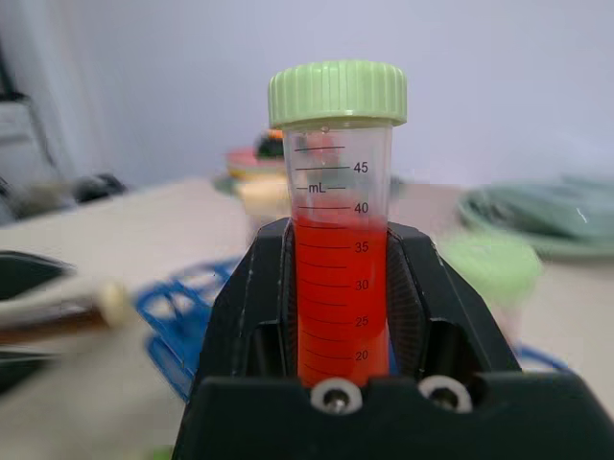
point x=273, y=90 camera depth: 8 centimetres
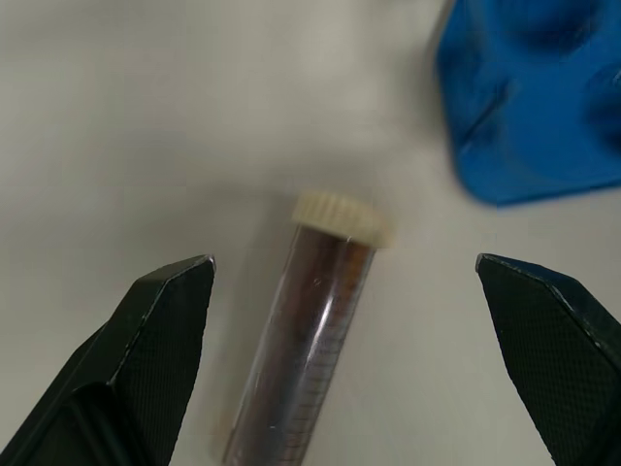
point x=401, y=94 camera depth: 15 centimetres
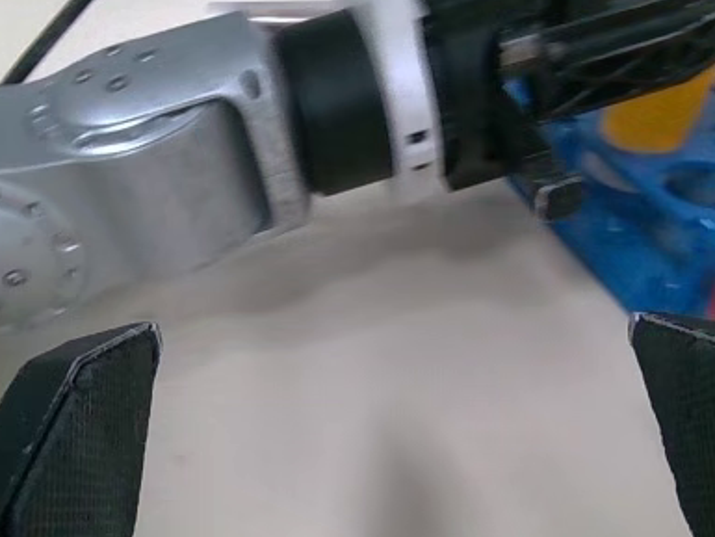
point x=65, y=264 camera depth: 17 centimetres
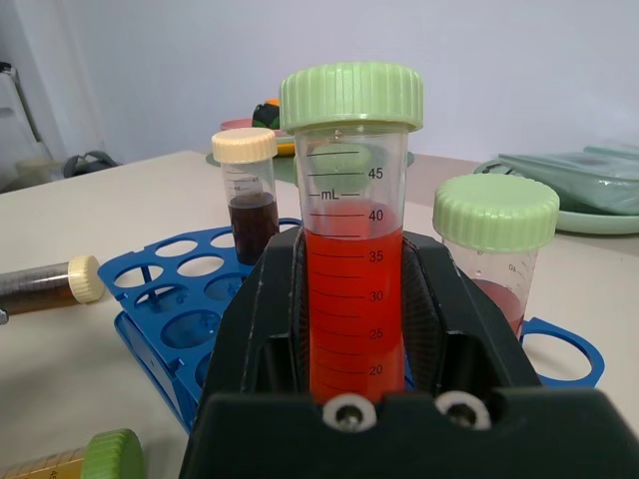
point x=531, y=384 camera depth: 6 centimetres
